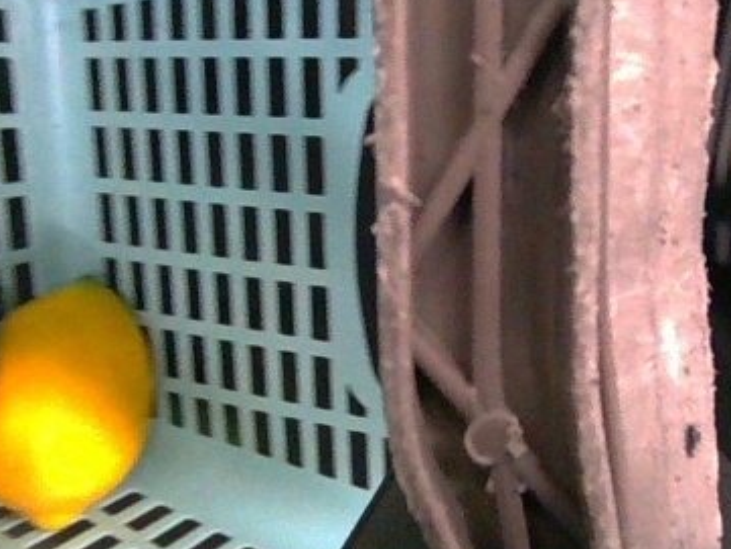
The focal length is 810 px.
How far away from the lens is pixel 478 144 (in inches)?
2.68

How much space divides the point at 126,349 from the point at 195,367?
28 millimetres

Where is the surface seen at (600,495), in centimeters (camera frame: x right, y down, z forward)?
(1.9, 1.8, 6.4)

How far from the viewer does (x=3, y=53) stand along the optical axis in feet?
1.098

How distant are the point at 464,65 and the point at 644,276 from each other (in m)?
0.024

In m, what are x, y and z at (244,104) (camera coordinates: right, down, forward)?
(-0.044, -0.063, 0.305)

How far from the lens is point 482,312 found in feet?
0.227

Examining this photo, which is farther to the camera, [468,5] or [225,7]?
[225,7]

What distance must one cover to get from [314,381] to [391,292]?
0.843ft

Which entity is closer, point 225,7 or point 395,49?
point 395,49

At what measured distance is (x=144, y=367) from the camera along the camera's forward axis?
0.350 meters

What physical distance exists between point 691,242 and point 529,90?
0.020 m

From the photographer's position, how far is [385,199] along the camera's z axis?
0.068 meters

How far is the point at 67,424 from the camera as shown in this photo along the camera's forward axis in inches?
12.47

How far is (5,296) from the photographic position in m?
0.342

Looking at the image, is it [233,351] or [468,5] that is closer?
[468,5]

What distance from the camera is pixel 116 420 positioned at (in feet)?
1.087
